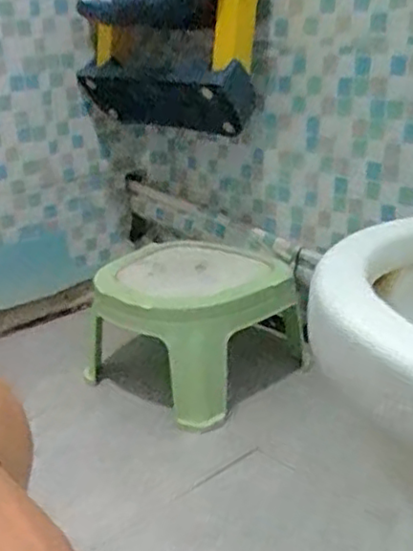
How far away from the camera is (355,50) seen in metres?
0.98

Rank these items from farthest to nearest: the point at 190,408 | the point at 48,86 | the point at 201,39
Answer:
the point at 48,86 → the point at 201,39 → the point at 190,408

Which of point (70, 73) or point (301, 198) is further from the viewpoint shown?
point (70, 73)

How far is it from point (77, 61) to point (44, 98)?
9.6cm

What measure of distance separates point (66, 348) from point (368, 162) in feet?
2.39

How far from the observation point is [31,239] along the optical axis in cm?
130.9

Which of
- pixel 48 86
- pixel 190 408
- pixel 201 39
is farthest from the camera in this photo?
pixel 48 86

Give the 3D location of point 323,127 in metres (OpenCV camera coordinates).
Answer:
(0.192, -0.242, 1.105)

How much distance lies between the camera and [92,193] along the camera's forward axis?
1405 mm

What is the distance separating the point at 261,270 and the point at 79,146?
512 mm

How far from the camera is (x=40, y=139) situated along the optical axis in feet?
4.21

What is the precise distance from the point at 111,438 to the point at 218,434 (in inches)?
9.05

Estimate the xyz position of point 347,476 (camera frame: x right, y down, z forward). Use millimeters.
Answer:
(186, 265, 852)

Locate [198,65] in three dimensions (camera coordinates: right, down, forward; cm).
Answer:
(-1.4, -36.0, 116.3)

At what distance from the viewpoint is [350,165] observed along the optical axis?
3.556 feet

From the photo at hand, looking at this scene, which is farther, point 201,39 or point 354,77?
point 201,39

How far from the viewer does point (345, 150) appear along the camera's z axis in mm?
1087

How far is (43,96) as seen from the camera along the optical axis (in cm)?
126.7

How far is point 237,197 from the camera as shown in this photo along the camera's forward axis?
1.26 m

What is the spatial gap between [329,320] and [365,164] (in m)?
0.71

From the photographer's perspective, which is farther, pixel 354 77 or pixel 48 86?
pixel 48 86

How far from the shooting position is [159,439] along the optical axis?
1058mm

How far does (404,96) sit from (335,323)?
0.77m
